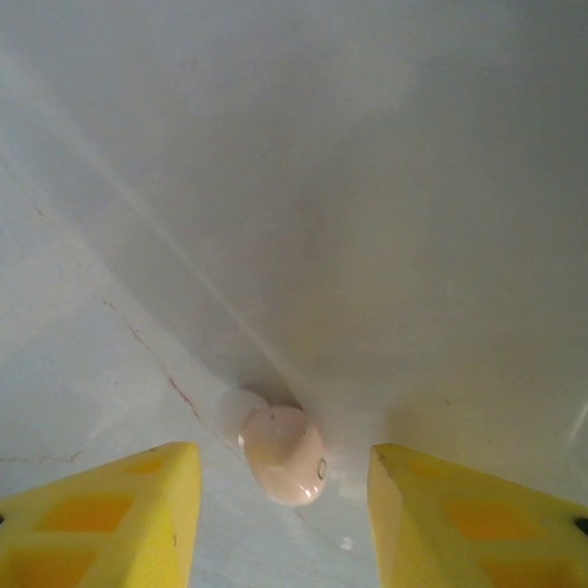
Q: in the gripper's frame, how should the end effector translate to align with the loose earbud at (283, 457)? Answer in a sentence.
It needs 0.0 centimeters left and 0.5 centimeters up.
